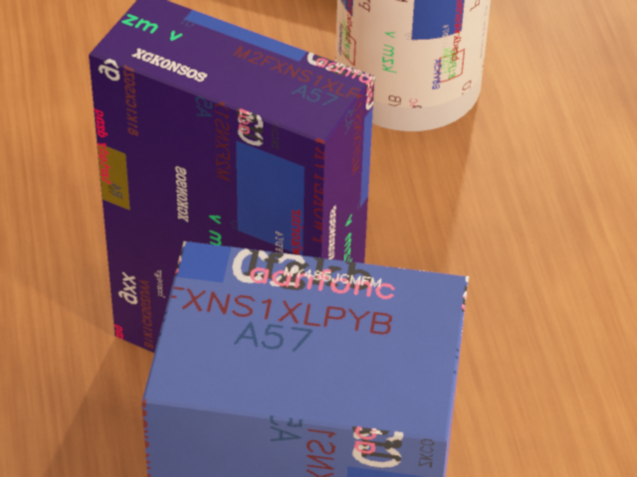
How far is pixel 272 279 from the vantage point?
61.0 cm

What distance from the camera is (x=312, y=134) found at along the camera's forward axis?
67.1 cm

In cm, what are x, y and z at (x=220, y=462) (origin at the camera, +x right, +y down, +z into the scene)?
(-3.0, 6.8, 59.5)

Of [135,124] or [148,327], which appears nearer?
[135,124]

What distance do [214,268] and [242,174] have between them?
94mm

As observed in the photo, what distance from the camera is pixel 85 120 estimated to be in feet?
2.952

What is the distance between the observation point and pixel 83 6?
0.952 m

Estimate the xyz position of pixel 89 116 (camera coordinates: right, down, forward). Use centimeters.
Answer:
(-10.5, -5.6, 90.2)

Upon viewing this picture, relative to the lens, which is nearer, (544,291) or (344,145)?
(344,145)

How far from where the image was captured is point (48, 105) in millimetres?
906

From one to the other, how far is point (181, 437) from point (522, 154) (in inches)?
13.54

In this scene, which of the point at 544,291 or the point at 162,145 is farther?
the point at 544,291

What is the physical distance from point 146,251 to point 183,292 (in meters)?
0.158

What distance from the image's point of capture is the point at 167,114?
699 mm

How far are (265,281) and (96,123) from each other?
14.1 cm

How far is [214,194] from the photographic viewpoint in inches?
28.23

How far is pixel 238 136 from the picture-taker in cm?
68.8
